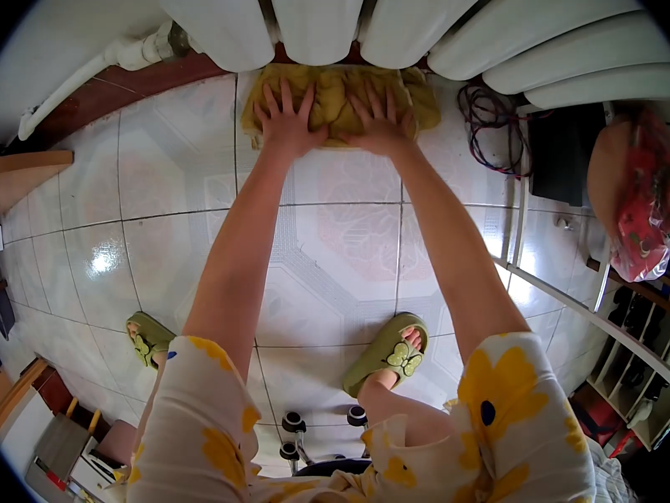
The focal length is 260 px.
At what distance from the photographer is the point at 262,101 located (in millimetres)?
383

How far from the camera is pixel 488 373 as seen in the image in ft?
0.51

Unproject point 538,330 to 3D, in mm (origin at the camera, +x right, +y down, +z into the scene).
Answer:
(664, 259, 623)

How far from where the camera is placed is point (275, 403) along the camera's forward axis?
0.59 meters

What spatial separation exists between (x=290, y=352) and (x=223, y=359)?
397 millimetres

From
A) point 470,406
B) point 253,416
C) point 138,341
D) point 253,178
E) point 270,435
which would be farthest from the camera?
point 270,435

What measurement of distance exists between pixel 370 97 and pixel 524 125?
0.34m

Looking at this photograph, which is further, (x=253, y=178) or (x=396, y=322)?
(x=396, y=322)

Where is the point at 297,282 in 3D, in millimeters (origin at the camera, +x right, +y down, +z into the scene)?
(-72, 58, 487)

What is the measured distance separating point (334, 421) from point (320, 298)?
0.41 meters

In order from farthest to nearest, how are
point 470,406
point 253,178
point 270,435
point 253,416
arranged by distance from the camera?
point 270,435, point 253,178, point 253,416, point 470,406

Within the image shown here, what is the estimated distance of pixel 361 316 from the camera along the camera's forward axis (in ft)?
1.71

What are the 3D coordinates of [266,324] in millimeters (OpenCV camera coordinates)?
(-142, 151, 512)

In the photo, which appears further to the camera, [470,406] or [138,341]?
[138,341]

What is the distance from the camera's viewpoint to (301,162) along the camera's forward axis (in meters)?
0.43

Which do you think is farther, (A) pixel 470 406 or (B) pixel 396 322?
(B) pixel 396 322

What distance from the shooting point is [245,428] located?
0.17 m

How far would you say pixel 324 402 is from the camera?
59.7 cm

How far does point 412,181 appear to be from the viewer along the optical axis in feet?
0.98

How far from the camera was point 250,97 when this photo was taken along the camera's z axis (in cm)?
38.2

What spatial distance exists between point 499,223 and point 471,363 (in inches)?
17.59

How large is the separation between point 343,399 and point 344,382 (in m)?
0.10

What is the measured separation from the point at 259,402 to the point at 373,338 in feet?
1.17
